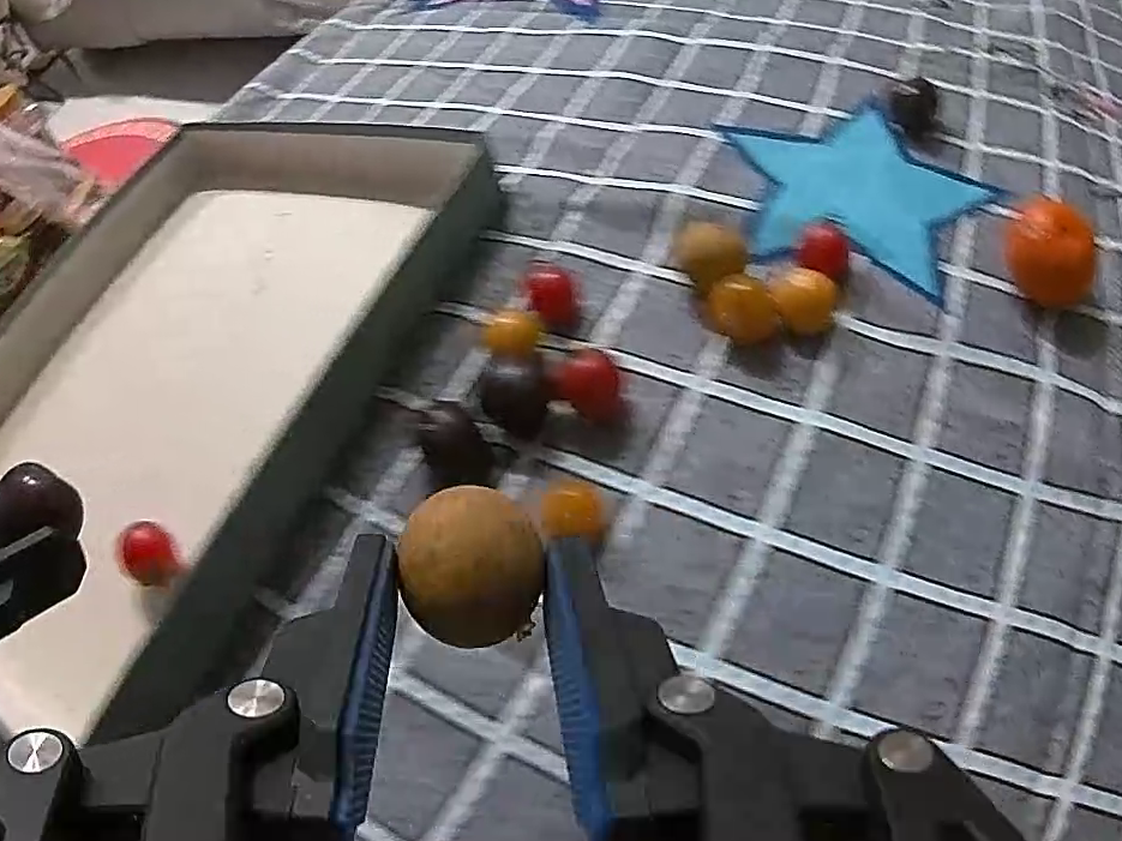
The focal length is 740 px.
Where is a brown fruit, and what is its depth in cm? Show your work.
Location: (467, 547)
Opposite edges: (470, 486), (470, 647)
Size in the image = 647 - 486 = 161 px
Physical size ~ 2.6 cm
Depth = focal length * physical size / size in the image = 740 * 2.6 / 161 = 12.0 cm
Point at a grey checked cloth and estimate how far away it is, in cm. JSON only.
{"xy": [1033, 476], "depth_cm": 17.6}
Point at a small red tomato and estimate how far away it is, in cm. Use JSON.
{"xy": [820, 250], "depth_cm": 23.5}
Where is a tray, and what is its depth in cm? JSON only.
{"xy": [193, 362], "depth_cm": 30.9}
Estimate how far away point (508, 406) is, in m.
0.234
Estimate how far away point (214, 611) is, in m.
0.216
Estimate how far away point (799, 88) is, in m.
0.315
